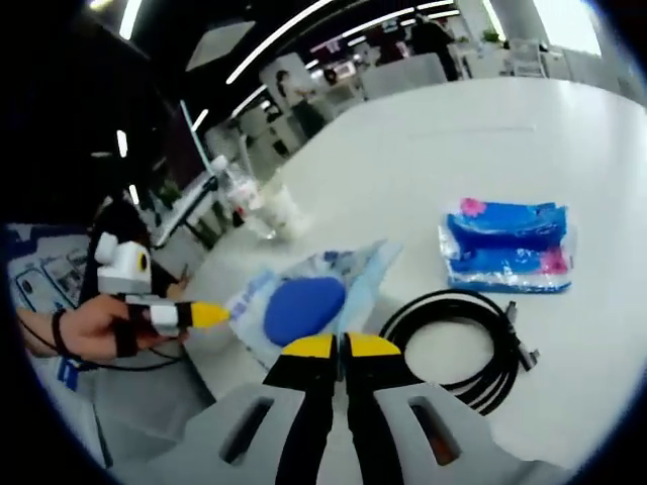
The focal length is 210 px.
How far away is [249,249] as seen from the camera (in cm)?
41.2

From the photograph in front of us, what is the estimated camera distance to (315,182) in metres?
0.470

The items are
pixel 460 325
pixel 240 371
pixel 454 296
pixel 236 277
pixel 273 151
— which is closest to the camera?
pixel 460 325

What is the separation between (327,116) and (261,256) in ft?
10.921

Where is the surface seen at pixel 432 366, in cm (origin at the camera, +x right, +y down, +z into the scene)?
(7.7, 9.9, 13.0)

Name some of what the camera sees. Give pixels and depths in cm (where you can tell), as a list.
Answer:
- blue tissue pack [509, 246]: 14.5 cm
- wipes pack [302, 304]: 17.8 cm
- coiled black cable [454, 340]

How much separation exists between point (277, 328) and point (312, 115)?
11.499 ft

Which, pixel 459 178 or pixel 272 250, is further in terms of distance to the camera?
pixel 272 250

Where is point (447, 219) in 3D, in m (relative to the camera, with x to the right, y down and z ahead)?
(0.107, -0.016, 0.180)

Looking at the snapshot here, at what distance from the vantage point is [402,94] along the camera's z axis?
30.74 inches

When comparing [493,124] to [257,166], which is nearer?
[493,124]

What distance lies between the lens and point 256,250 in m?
0.393

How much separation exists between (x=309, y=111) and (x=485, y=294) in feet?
11.589

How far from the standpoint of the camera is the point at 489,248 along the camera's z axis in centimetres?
15.8

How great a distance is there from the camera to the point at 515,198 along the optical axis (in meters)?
0.180

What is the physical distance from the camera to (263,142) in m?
3.967

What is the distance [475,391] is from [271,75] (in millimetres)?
4829

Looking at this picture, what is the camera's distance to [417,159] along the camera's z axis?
1.101 ft
